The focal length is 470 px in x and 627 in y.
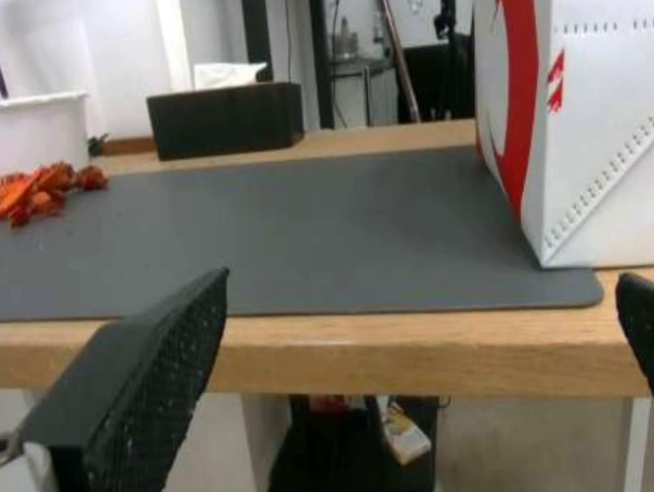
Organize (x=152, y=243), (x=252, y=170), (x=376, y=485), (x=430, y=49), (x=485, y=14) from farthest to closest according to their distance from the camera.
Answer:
(x=430, y=49), (x=376, y=485), (x=252, y=170), (x=152, y=243), (x=485, y=14)

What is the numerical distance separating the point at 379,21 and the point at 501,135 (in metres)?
2.561

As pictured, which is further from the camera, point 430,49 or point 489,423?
point 430,49

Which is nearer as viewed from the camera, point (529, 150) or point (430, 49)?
point (529, 150)

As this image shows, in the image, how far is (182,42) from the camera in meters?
0.920

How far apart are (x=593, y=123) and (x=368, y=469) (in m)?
1.099

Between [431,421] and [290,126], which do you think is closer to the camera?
[290,126]

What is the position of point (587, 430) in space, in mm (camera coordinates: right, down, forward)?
(761, 406, 1266)

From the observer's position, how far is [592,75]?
0.704 feet

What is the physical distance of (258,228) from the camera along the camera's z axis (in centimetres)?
39.5

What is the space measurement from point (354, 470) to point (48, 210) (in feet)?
2.929

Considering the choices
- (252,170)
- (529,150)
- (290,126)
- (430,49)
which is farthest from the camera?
(430,49)

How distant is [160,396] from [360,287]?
0.596 ft

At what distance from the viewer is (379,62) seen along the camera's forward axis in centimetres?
214.5

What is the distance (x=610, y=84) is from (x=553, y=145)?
0.034m

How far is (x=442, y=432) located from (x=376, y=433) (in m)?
0.218

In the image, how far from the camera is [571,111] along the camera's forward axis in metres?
0.220

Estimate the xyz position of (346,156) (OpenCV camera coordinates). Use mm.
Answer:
(28, -89, 632)

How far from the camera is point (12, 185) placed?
0.572m

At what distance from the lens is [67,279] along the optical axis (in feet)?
1.145

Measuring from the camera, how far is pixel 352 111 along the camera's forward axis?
6.204ft

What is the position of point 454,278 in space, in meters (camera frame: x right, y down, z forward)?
(0.072, 0.014, 0.254)

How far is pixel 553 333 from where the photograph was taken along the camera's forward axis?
19.1 centimetres
